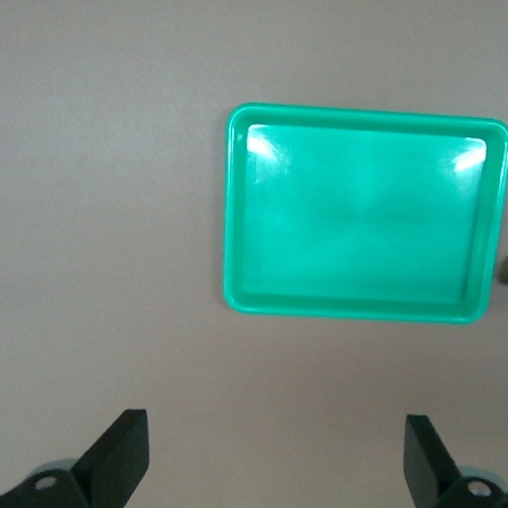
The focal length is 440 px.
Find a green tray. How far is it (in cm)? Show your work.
Location: (363, 214)
Edges: (224, 206), (501, 223)
Apparent size = √((501 - 224)² + (223 - 206)²) = 278 px
Real size ≈ 33.7 cm
Depth = focal length × real size / apparent size = 440 × 33.7 / 278 = 53.3 cm
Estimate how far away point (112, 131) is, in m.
0.52
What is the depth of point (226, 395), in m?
0.61
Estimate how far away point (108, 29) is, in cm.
49.6
